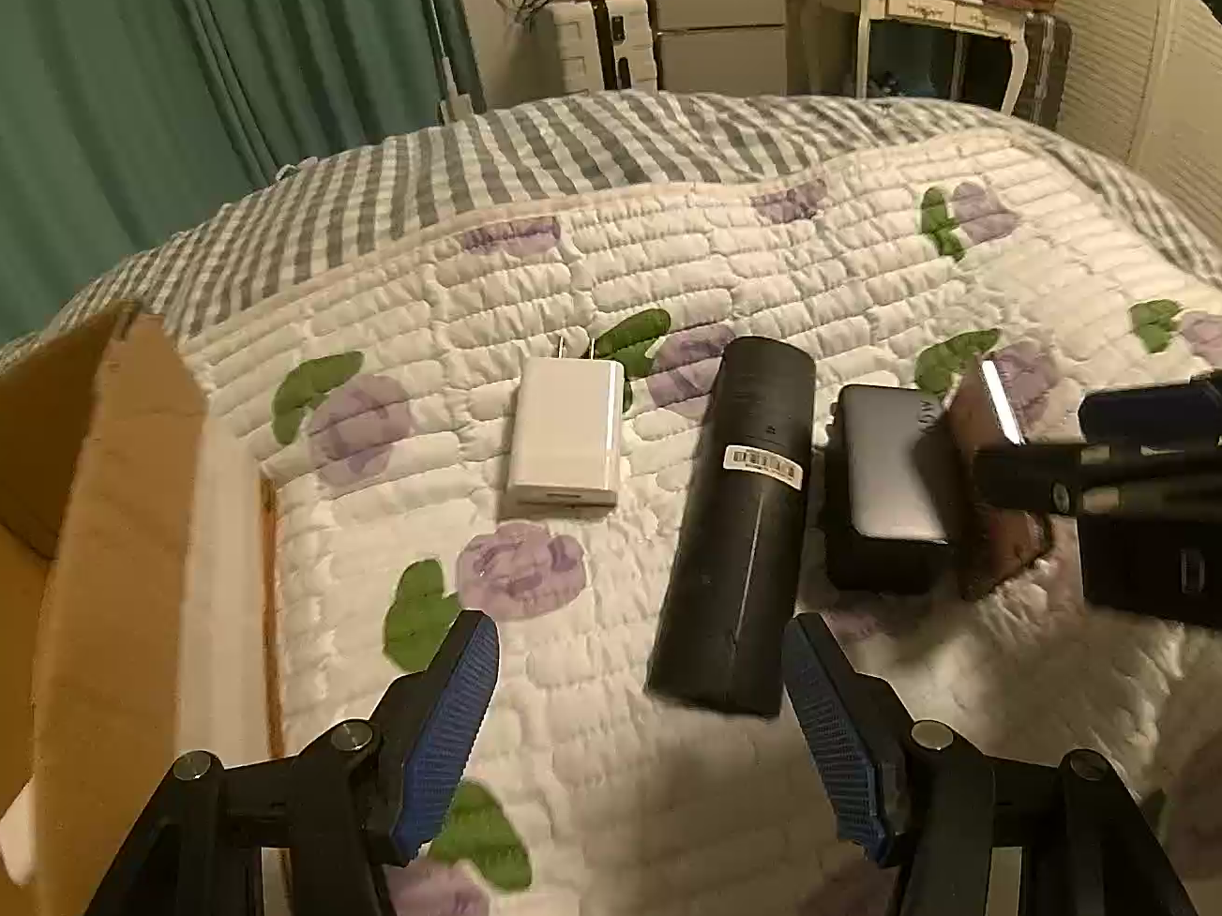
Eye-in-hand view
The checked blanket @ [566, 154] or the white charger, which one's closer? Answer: The white charger.
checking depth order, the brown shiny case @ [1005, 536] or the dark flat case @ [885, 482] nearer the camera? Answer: The brown shiny case.
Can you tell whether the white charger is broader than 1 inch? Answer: Yes.
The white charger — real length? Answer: Approximately 2.1 inches.
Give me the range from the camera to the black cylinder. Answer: Approximately 7.2 inches.
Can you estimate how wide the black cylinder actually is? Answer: Approximately 1.6 inches.
